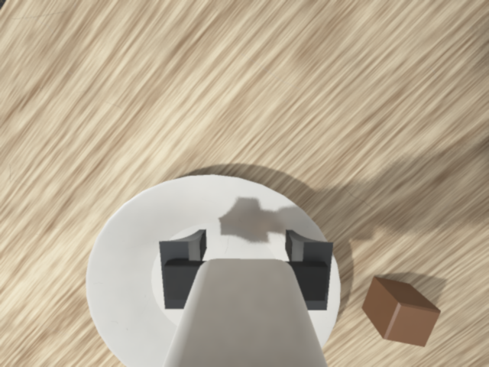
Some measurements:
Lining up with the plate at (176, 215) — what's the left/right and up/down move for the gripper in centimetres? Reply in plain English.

Just 5.7cm left and 1.5cm up.

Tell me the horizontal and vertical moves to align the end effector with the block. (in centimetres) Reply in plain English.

Adjust 11.8cm right and 5.3cm down.

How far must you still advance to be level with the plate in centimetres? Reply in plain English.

Roughly 1.1cm.

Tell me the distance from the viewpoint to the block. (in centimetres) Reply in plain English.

The block sits about 15.9cm away.

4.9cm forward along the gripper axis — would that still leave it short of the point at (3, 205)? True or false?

false

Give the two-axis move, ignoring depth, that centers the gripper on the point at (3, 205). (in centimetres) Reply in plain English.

Slide 21.0cm left and 2.0cm up.

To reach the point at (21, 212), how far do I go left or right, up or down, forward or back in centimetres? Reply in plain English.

19.6cm left, 1.3cm up and 2.1cm forward, relative to the hand.

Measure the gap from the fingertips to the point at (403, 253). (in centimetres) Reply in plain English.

That's about 14.5cm.

